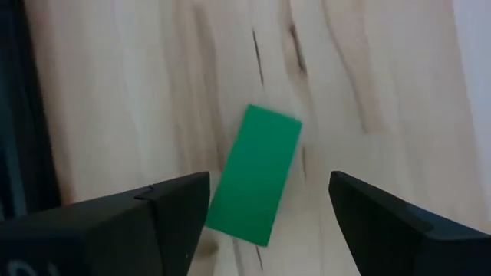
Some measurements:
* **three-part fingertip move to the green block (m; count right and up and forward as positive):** -0.006, 0.001, 0.006
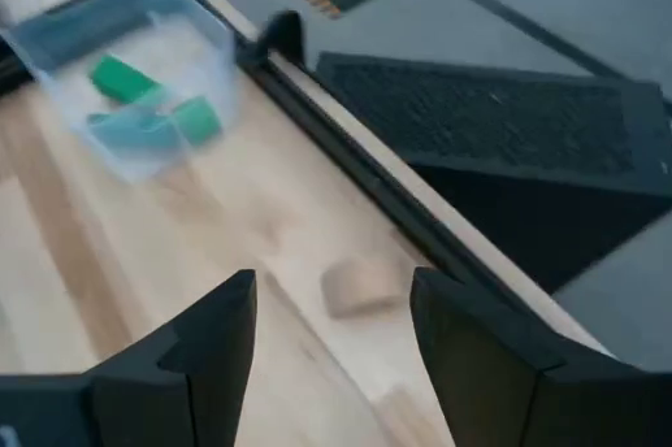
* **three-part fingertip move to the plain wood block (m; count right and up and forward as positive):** 0.032, -0.094, 0.160
